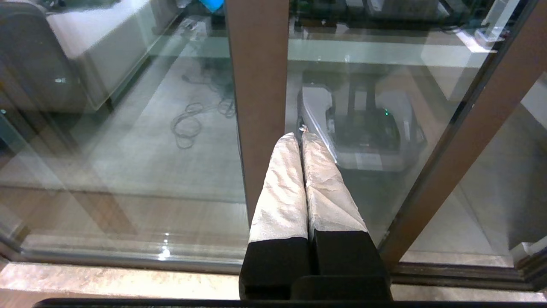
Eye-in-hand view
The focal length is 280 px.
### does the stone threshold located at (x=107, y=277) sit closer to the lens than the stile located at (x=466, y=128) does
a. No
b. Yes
a

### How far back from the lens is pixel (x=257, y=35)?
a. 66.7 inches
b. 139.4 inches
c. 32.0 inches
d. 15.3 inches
d

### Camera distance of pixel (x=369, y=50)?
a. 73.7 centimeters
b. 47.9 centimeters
b

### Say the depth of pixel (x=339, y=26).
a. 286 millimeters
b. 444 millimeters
b

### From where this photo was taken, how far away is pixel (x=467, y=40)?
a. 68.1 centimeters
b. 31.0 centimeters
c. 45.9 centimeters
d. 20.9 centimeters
c

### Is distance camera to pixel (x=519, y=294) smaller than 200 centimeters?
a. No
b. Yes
b

